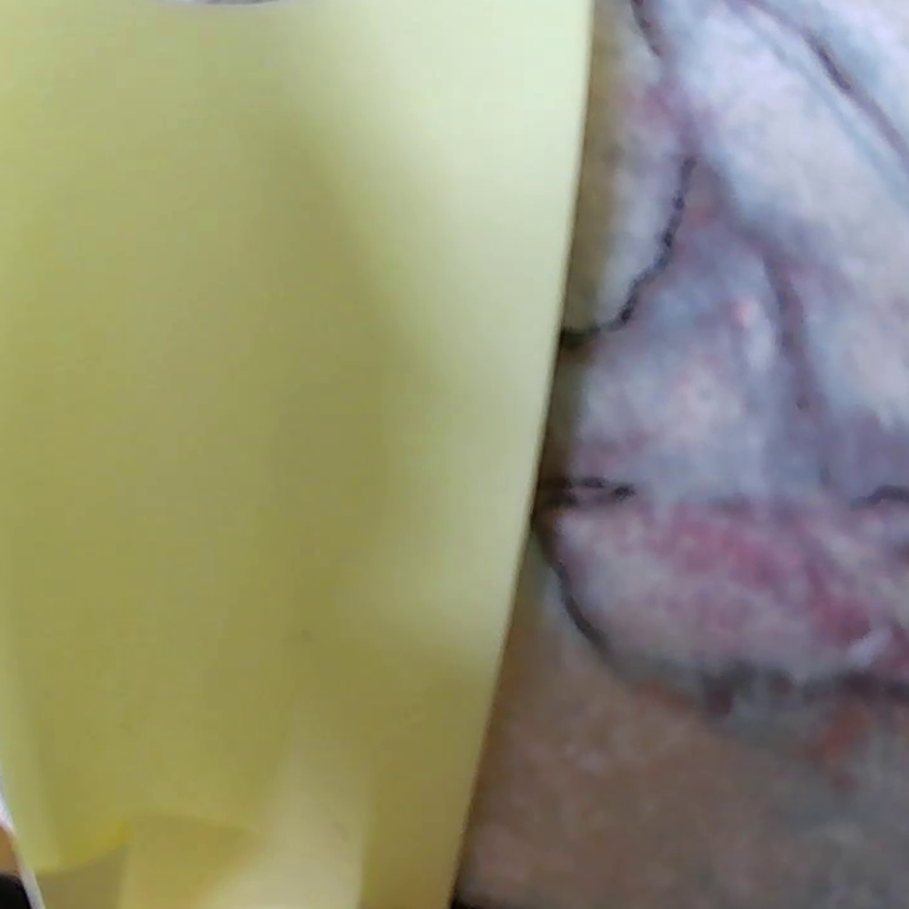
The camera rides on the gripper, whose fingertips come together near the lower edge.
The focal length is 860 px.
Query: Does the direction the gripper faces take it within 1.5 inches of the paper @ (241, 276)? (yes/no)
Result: no
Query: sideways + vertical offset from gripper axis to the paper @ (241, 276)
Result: 0.6 inches left / 2.5 inches up
